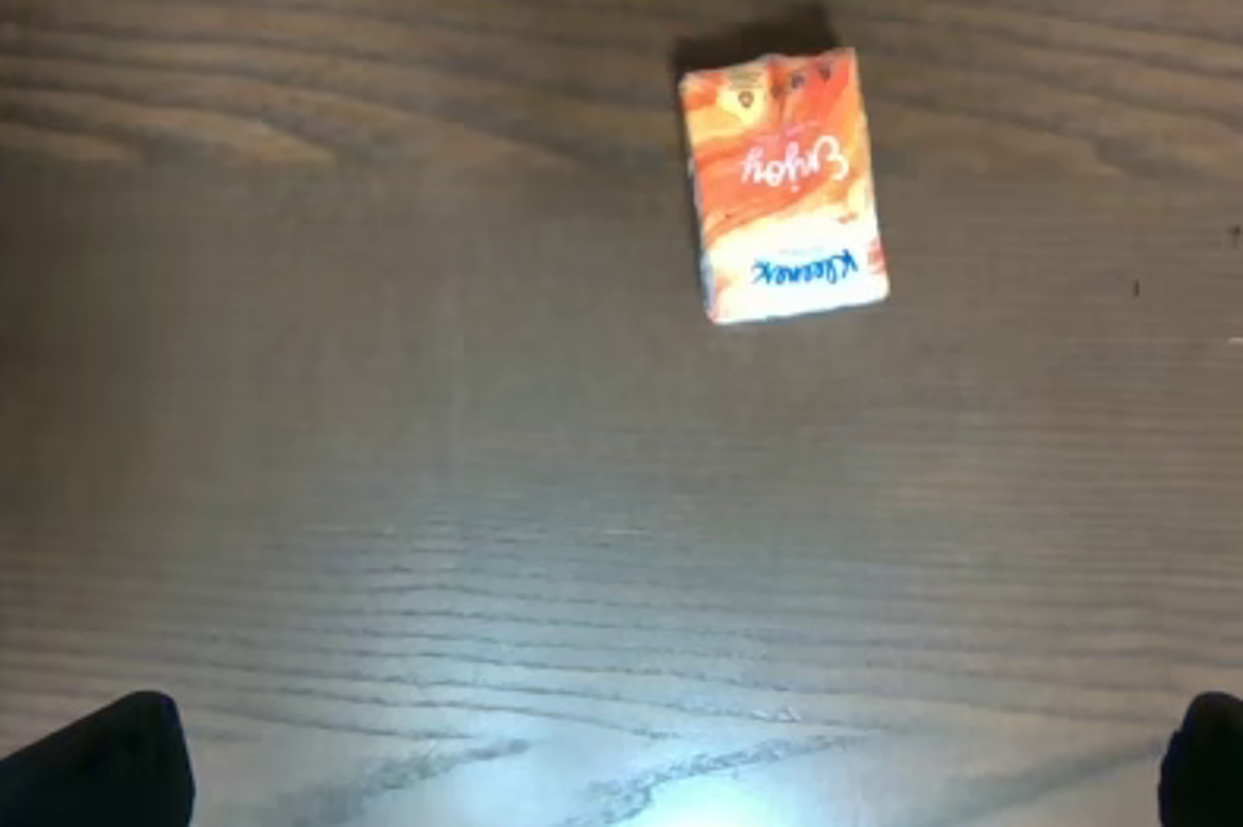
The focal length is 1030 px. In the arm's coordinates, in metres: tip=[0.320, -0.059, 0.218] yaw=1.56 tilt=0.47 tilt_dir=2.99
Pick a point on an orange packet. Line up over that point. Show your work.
Orange packet: at (774, 108)
Where the gripper would land: (619, 503)
Offset right in the picture: about 0.043 m
Offset up in the picture: about 0.117 m
Picture right, in the arm's axes = (cos(yaw), sin(yaw)) = (cos(1.56), sin(1.56)) = (0.011, 1.000)
Picture up, in the arm's axes = (-sin(yaw), cos(yaw)) = (-1.000, 0.011)
Move = offset right * picture right + offset up * picture up = 0.043 * (0.011, 1.000) + 0.117 * (-1.000, 0.011) = (-0.117, 0.044) m
New position = tip + move = (0.320, -0.059) + (-0.117, 0.044) = (0.203, -0.015) m
Length of the move = sqrt((-0.117)^2 + 0.044^2) = 0.125 m
Already lined up (within 0.02 m)? 0.125 >= 0.02, so no
